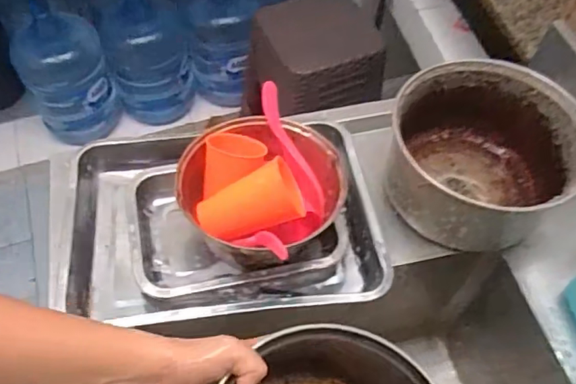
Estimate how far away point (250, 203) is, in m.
0.606
